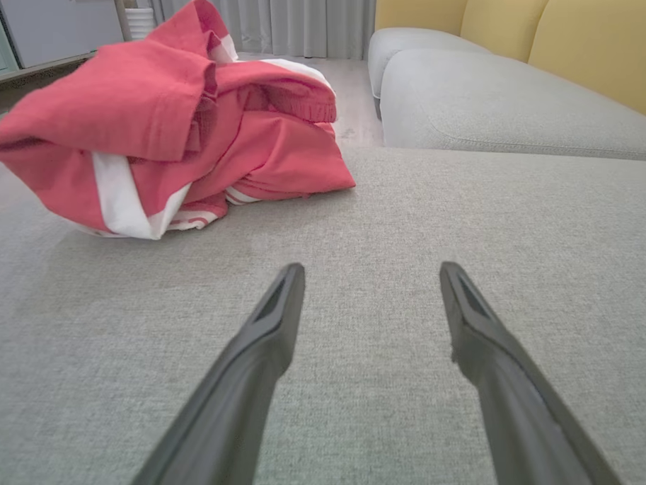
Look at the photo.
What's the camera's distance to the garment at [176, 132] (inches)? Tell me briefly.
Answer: From the lens, the garment at [176, 132] is about 7.5in away.
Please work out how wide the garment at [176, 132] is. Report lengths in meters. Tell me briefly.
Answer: The garment at [176, 132] has a width of 0.118m.
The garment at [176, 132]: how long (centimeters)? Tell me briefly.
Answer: End to end, the garment at [176, 132] spans about 19.4cm.
